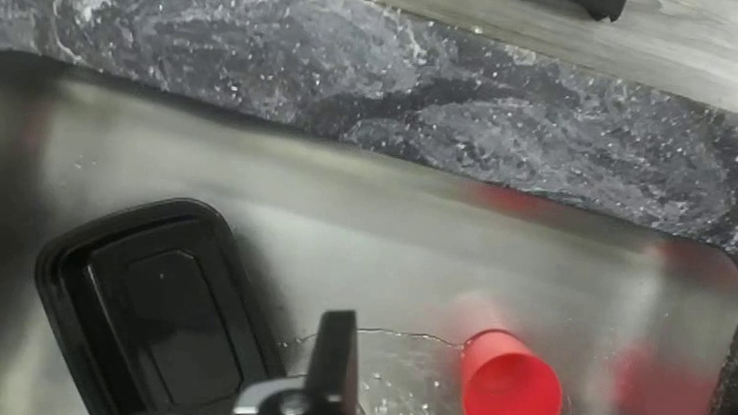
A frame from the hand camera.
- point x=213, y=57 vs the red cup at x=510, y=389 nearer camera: point x=213, y=57
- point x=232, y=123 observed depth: 56.7 cm
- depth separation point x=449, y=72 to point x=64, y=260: 11.8 cm
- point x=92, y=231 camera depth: 54.3 cm
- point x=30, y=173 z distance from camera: 56.7 cm
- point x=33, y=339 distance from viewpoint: 59.9 cm
